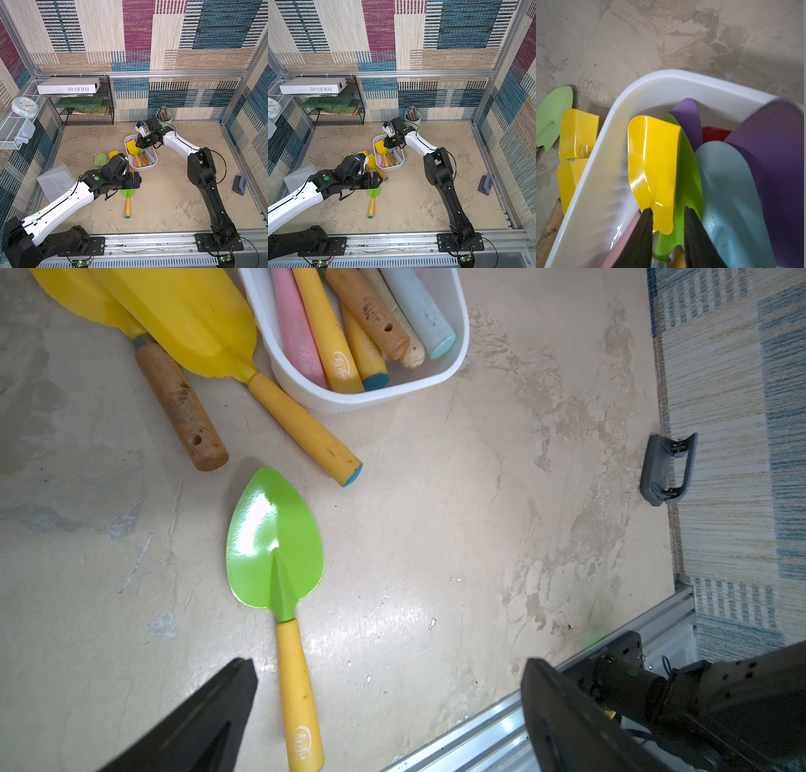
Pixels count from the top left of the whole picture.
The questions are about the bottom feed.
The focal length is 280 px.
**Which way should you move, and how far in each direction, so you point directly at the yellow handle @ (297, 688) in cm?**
left by 6.8cm, down by 11.5cm

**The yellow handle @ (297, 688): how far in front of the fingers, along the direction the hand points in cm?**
6.9cm

